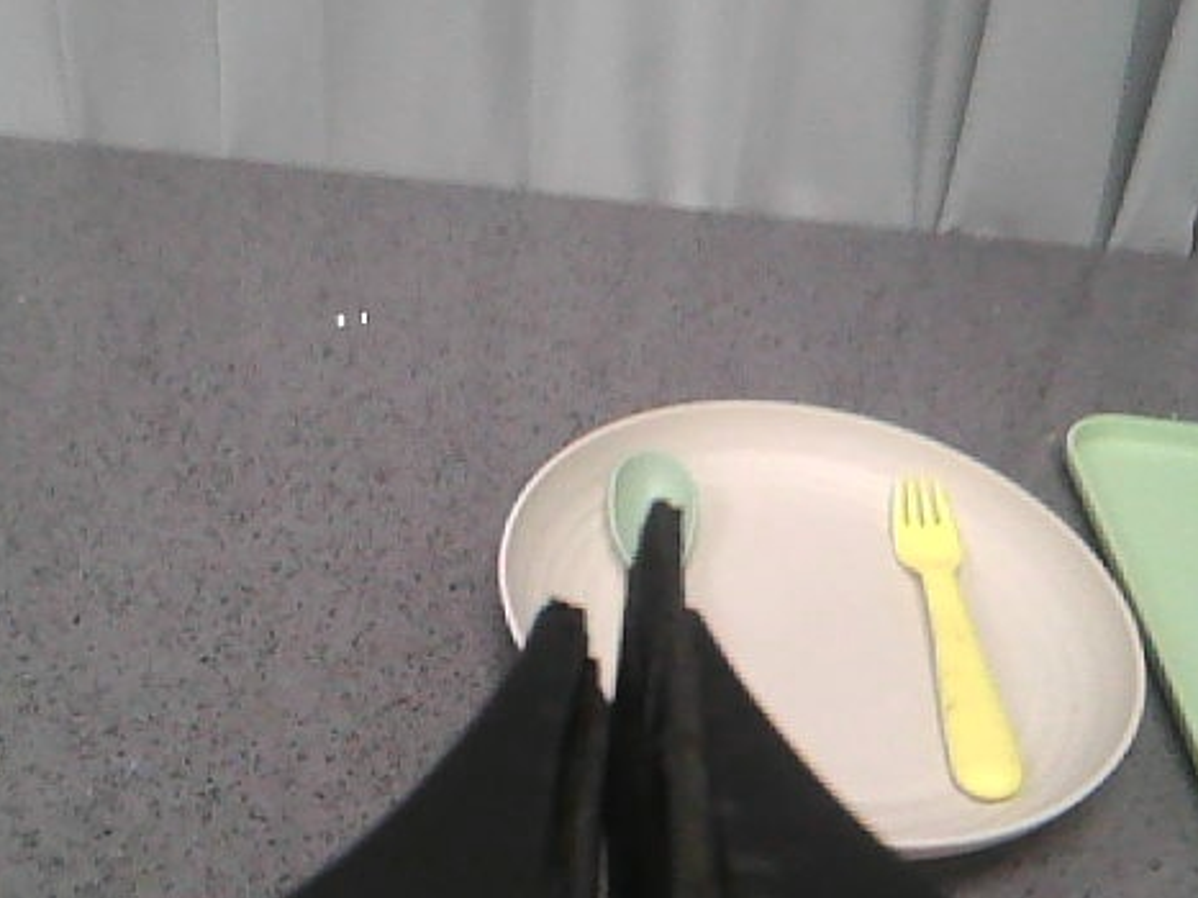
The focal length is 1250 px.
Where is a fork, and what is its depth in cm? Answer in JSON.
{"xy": [981, 747], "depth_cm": 41.3}
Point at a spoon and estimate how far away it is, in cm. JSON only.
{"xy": [650, 478], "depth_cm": 49.7}
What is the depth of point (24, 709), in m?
0.40
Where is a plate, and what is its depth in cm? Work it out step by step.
Position in the image: (811, 606)
Endpoints: (562, 452), (1121, 756)
Apparent size = sqrt((1121 - 562)^2 + (756 - 452)^2) = 636 px
Actual size: about 22.4 cm
Distance from the camera = focal length * actual size / apparent size = 1250 * 22.4 / 636 = 44.0 cm
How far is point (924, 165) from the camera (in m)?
0.77
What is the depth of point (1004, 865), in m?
0.39
